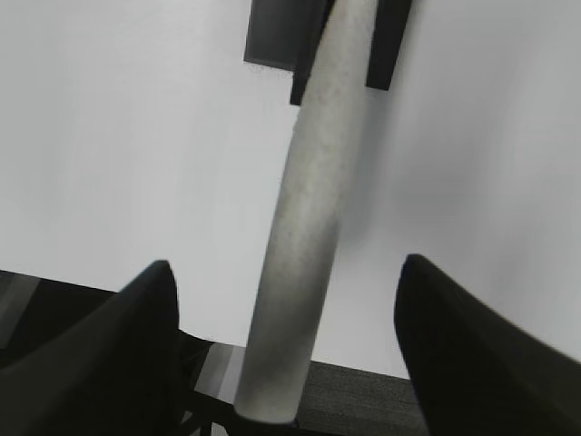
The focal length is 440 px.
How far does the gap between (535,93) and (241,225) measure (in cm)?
17.7

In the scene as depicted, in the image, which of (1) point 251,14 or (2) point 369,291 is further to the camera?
(2) point 369,291

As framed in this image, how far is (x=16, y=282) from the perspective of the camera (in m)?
0.742

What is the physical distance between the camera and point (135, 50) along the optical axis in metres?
0.237

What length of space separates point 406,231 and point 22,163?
0.230m

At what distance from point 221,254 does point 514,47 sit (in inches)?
7.87

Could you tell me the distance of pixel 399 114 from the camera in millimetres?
243

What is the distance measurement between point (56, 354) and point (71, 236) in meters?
0.226

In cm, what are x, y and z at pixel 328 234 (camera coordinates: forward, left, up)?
(11.4, -0.9, -0.9)

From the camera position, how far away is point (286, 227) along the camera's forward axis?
0.366 feet

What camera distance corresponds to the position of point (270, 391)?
0.124 metres

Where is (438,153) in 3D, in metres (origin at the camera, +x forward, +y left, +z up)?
(0.250, -0.082, 0.026)

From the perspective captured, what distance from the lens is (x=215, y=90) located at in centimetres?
24.2

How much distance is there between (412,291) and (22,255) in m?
0.266

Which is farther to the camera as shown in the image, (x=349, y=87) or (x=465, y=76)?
(x=465, y=76)

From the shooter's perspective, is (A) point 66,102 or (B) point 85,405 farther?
(A) point 66,102

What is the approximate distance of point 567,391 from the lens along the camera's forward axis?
0.215 feet

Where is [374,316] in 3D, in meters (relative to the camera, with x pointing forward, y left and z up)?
(0.293, -0.054, -0.076)

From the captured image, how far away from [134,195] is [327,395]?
1.179m

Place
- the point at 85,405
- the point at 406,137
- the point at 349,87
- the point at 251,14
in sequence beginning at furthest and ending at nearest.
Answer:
the point at 406,137 → the point at 251,14 → the point at 349,87 → the point at 85,405

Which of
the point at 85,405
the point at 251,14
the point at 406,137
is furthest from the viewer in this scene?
the point at 406,137

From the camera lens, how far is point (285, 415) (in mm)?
130

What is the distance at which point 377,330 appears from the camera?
29.7 centimetres
